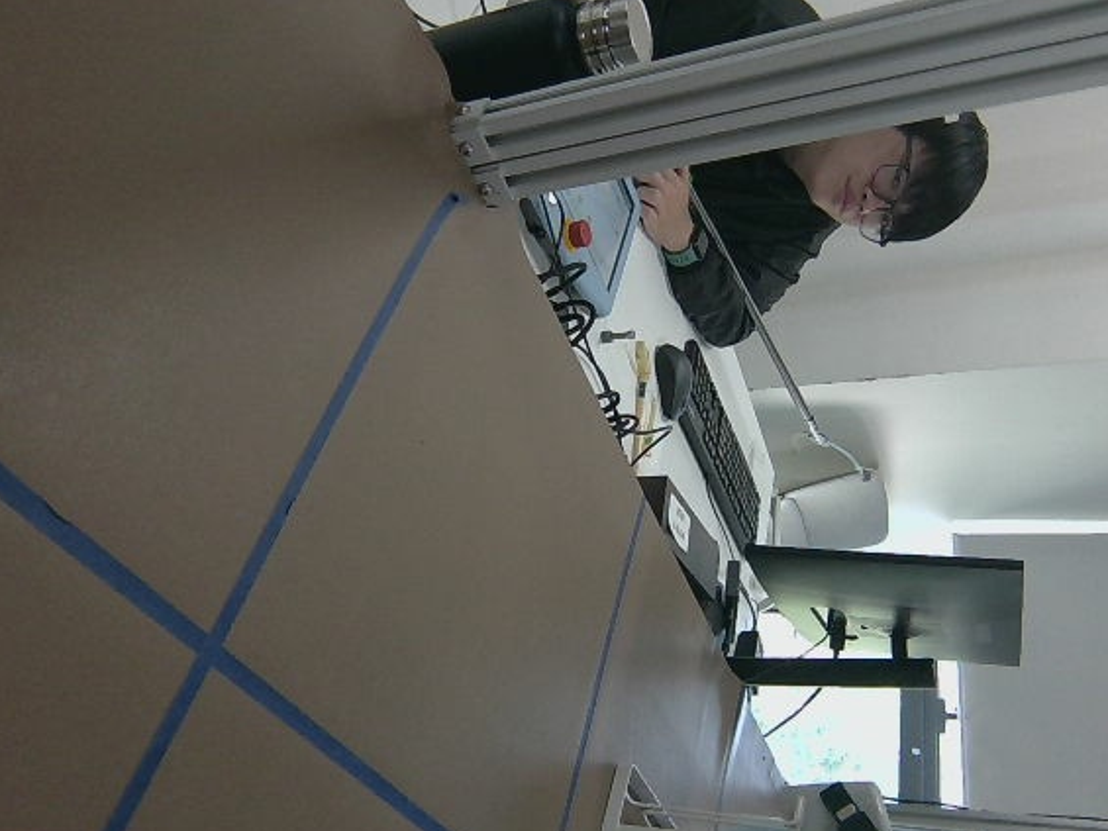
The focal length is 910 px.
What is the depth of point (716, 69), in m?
0.533
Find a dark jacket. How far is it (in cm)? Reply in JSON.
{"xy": [765, 216], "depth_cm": 144.1}
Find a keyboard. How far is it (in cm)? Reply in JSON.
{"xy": [705, 420], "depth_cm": 141.9}
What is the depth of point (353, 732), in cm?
49.2
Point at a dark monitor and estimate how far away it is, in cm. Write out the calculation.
Pixel: (954, 606)
Opposite edges: (770, 596), (1021, 613)
Apparent span = √((1021 - 770)² + (613 - 596)²) = 252 px
Actual span ≈ 31.0 cm
Distance = focal length × actual span / apparent span = 910 × 31.0 / 252 = 111.9 cm
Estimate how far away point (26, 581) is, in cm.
33.2
